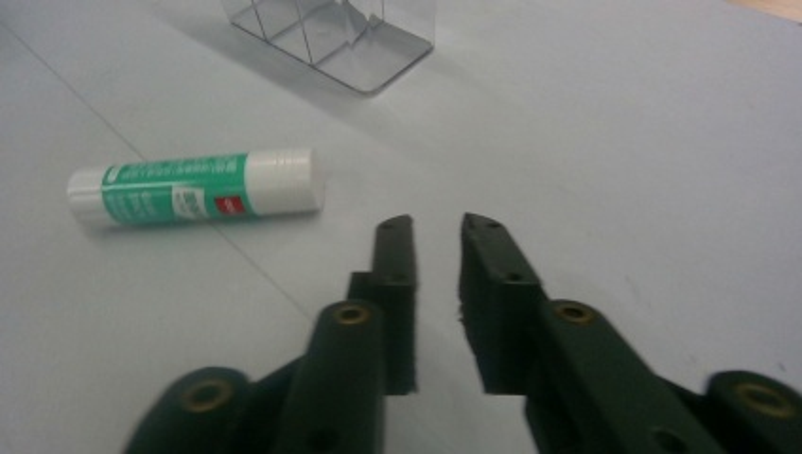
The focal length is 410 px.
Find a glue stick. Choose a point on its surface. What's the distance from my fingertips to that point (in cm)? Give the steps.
Where the fingertips would meet: at (432, 250), depth ≈ 11.2 cm
Glue stick: at (191, 186), depth ≈ 15.7 cm
Forward = object depth − fingertip depth = 15.7 − 11.2 = 4.5 cm
Right of the fingertips ≈ -8.9 cm
Down from the fingertips ≈ -2.2 cm
Distance = √(forward² + right² + down²) = √(4.5² + (-8.9)² + (-2.2)²) = 10.2 cm
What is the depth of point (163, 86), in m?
0.230
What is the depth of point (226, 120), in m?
0.212
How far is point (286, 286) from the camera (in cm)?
15.7
